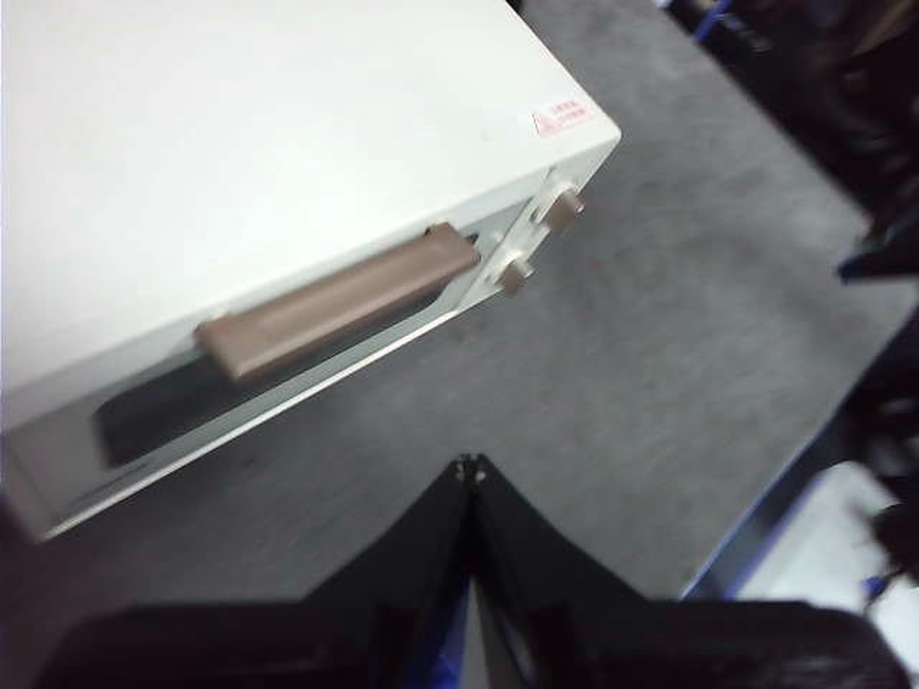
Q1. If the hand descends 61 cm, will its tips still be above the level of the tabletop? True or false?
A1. false

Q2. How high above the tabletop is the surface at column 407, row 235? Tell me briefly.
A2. It's 20.0 cm up.

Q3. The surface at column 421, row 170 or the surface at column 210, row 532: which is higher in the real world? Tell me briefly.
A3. The surface at column 421, row 170 is higher.

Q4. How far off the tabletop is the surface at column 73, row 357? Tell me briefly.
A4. Its height is 20.5 cm.

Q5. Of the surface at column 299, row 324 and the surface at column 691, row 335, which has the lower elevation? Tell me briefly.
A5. The surface at column 691, row 335 is lower.

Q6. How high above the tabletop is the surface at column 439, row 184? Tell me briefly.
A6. Its height is 20.8 cm.

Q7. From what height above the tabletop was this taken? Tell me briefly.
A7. It's 43.0 cm up.

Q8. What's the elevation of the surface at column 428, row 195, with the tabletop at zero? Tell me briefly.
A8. It's 20.8 cm up.

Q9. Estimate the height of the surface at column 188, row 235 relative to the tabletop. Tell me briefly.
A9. Its height is 20.7 cm.

